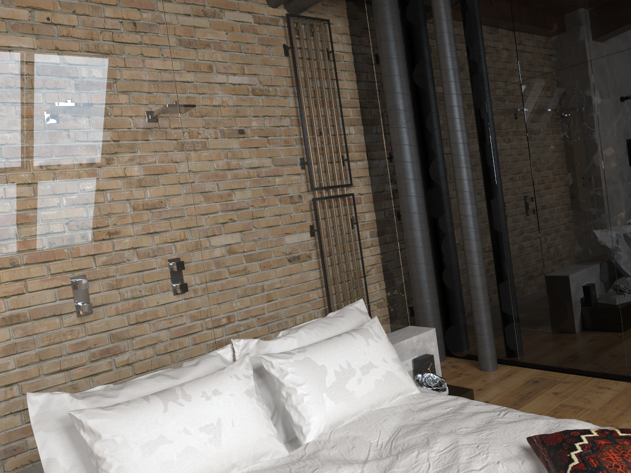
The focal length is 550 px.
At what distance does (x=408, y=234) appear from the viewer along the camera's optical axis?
14.1ft

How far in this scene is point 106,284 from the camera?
2.37 m

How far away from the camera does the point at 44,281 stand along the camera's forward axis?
2215mm

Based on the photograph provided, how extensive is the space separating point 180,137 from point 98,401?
4.12 ft

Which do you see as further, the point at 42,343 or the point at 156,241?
the point at 156,241

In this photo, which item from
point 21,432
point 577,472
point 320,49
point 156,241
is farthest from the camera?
point 320,49

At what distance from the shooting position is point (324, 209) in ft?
10.4

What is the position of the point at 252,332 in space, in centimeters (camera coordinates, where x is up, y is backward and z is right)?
(-50, -283, -32)

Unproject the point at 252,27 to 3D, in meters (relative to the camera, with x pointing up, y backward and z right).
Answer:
(1.12, -2.93, -0.34)

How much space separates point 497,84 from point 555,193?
0.87 m

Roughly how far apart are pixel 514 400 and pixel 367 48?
238 cm

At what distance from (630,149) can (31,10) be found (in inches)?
127

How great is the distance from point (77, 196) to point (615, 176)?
9.91 feet

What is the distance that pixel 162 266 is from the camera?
254cm

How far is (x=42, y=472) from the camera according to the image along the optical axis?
208cm

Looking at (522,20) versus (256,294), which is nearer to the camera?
(256,294)

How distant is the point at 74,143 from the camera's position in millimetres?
2319

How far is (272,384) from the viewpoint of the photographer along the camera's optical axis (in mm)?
2432

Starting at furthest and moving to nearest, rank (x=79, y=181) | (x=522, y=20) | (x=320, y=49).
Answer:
(x=522, y=20) → (x=320, y=49) → (x=79, y=181)

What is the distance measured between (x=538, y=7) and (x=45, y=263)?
3.28 meters

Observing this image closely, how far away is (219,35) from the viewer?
2.80 m

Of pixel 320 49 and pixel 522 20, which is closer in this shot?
pixel 320 49

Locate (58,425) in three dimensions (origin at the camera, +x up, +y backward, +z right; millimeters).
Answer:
(-672, -1938, -910)
